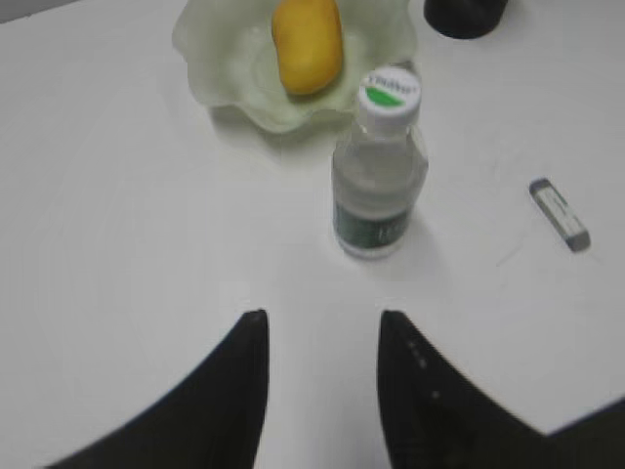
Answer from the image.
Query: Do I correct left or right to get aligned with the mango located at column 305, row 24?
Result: left
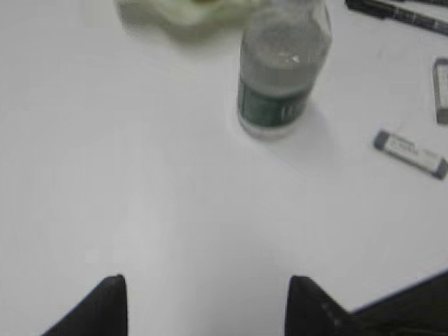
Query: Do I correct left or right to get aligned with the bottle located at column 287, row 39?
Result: right
